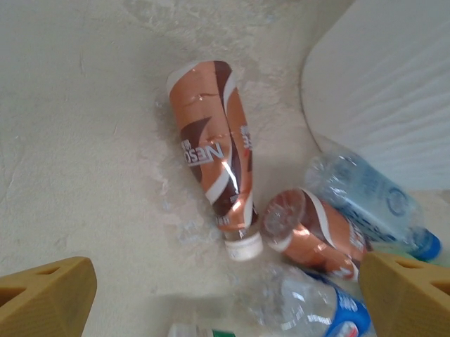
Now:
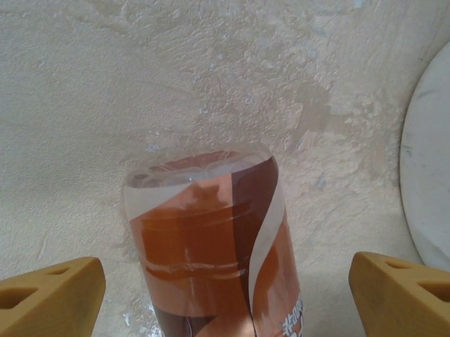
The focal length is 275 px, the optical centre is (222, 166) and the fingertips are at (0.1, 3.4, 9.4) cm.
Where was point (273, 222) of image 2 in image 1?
[231, 83]
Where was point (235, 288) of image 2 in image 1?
[218, 103]
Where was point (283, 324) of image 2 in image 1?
[241, 127]
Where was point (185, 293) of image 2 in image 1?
[197, 109]
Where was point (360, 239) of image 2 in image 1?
[285, 138]
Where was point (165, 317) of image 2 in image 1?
[187, 129]
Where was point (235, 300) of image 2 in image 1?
[218, 108]
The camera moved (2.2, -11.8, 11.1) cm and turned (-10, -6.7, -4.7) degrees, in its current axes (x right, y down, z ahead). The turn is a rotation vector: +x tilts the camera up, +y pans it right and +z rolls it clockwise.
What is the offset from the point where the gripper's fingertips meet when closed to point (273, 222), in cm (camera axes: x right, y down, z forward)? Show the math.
In image 1: (231, 83)
Lens distortion: small
Corrected for the turn = (231, 83) rotated by (10, 6.7, 4.7) degrees = (275, 28)
Disparity in y = 28 − 222 = -194 px
Pixels from centre = 28 − 166 = -138 px
Depth = (focal length × move down − pixels from centre × move ahead) ÷ disparity = (275 × (-11.8) − (-138) × 11.1) ÷ (-194) = (-3245 − (-1531.8)) ÷ (-194) = -1713.2 ÷ (-194) = 8.8 cm
Right of the camera = (x − centre x) × depth ÷ focal length = (273 − 222) × 8.8 ÷ 275 = 1.6 cm
Down from the camera = (y − centre y) × depth ÷ focal length = (222 − 166) × 8.8 ÷ 275 = 1.8 cm
Offset = (right, down, depth) − fingertips = (1.6, 1.8, 8.8) − (0.1, 3.4, 9.4) = (1.5, -1.6, -0.6) cm
If I closed now, would that point be between the fingertips? maybe
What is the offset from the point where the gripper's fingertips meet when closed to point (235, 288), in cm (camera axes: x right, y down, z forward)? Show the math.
In image 1: (218, 103)
Lens distortion: small
Corrected for the turn = (218, 103) rotated by (10, 6.7, 4.7) degrees = (259, 50)
Disparity in y = 50 − 288 = -238 px
Pixels from centre = 50 − 166 = -116 px
Depth = (focal length × move down − pixels from centre × move ahead) ÷ disparity = (275 × (-11.8) − (-116) × 11.1) ÷ (-238) = (-3245 − (-1287.6)) ÷ (-238) = -1957.4 ÷ (-238) = 8.2 cm
Right of the camera = (x − centre x) × depth ÷ focal length = (235 − 222) × 8.2 ÷ 275 = 0.4 cm
Down from the camera = (y − centre y) × depth ÷ focal length = (288 − 166) × 8.2 ÷ 275 = 3.6 cm
Offset = (right, down, depth) − fingertips = (0.4, 3.6, 8.2) − (0.1, 3.4, 9.4) = (0.3, 0.2, -1.2) cm
If I closed now, would that point be between the fingertips? yes
